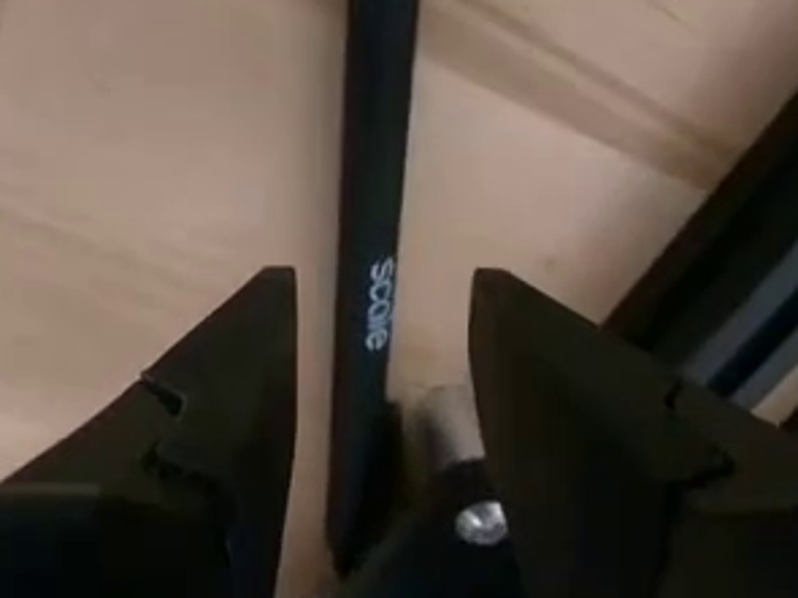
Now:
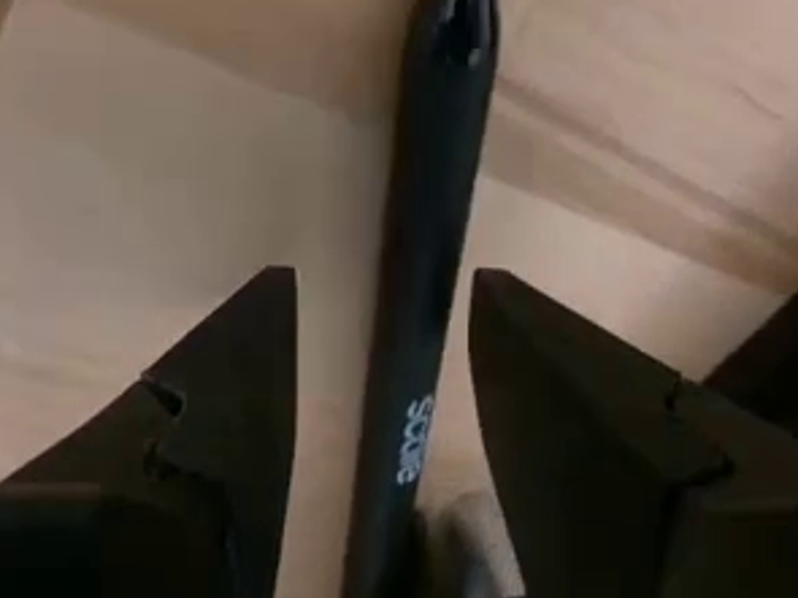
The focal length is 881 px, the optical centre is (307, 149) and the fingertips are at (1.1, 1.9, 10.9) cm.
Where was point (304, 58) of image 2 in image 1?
out of view
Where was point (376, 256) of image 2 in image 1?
[339, 130]
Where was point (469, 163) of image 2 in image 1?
[405, 43]
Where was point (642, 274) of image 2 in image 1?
[579, 165]
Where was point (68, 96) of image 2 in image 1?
out of view
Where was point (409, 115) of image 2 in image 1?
[357, 2]
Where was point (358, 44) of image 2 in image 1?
out of view
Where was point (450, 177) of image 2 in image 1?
[385, 54]
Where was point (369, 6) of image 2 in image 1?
out of view
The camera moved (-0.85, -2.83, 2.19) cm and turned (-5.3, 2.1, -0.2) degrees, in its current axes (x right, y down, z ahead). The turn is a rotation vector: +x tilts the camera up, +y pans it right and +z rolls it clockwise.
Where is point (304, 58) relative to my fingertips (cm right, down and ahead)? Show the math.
In image 1: out of view, so can't triangulate
Depth ≈ 9.6 cm
Right of the camera = (x − centre x) × depth / focal length = (304 − 307) × 9.6 / 881 = 0.0 cm
Down from the camera = (y − centre y) × depth / focal length = (58 − 149) × 9.6 / 881 = -1.0 cm
From the fingertips = (right, down, depth) − fingertips = (0.0, -1.0, 9.6) − (1.1, 1.9, 10.9) = (-1.1, -2.9, -1.3) cm
Between the fingers? no
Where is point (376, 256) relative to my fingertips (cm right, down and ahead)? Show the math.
In image 1: (339, 130)
Lens distortion: small
Corrected for the turn = (339, 130) rotated by (5.3, -2.1, 0.2) degrees = (307, 48)
Disparity in y = 48 − 256 = -208 px
Pixels from centre = 48 − 149 = -101 px
Depth = (focal length × move down − pixels from centre × move ahead) / disparity = (881 × (-2.83) − (-101) × 2.19) / (-208) = (-2493.23 − (-221.19)) / (-208) = -2272.04 / (-208) = 10.9 cm
Right of the camera = (x − centre x) × depth / focal length = (376 − 307) × 10.9 / 881 = 0.9 cm
Down from the camera = (y − centre y) × depth / focal length = (256 − 149) × 10.9 / 881 = 1.3 cm
From the fingertips = (right, down, depth) − fingertips = (0.9, 1.3, 10.9) − (1.1, 1.9, 10.9) = (-0.2, -0.6, 0.0) cm
Between the fingers? yes
